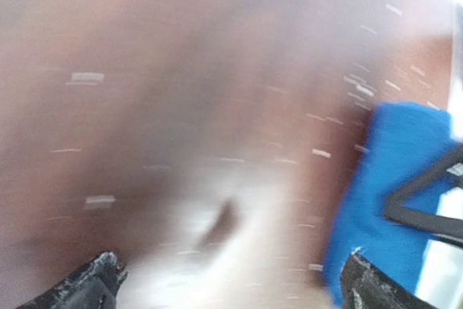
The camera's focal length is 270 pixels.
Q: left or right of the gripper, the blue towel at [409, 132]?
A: Right
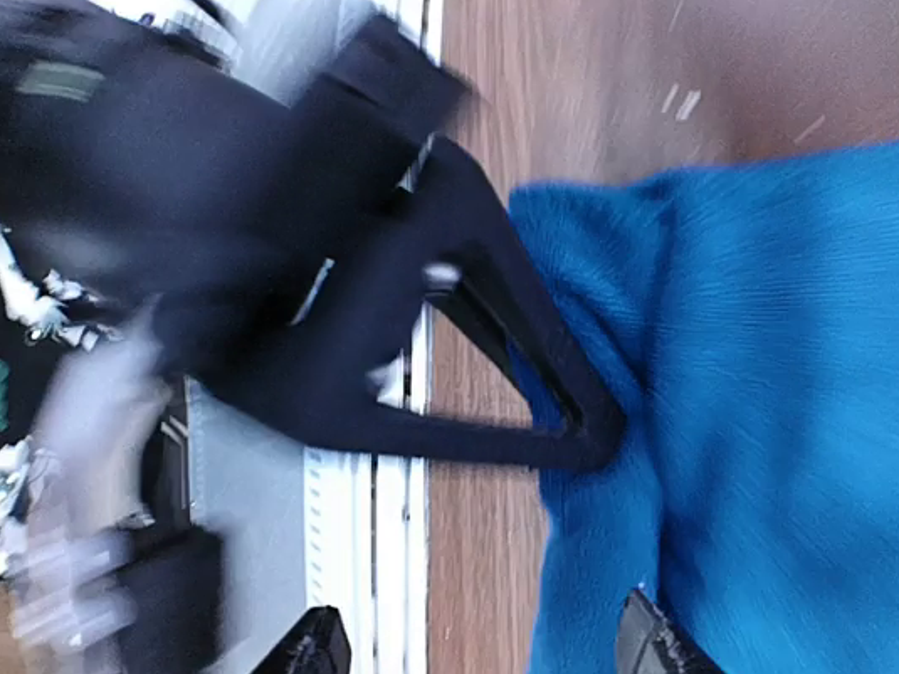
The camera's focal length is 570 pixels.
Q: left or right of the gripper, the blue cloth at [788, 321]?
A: Right
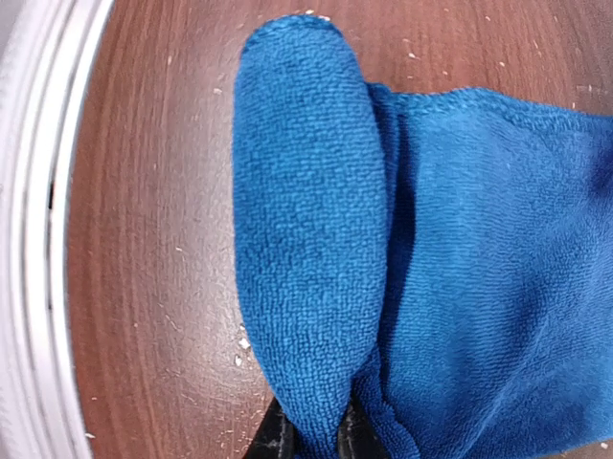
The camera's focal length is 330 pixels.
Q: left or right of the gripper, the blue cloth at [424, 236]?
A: Right
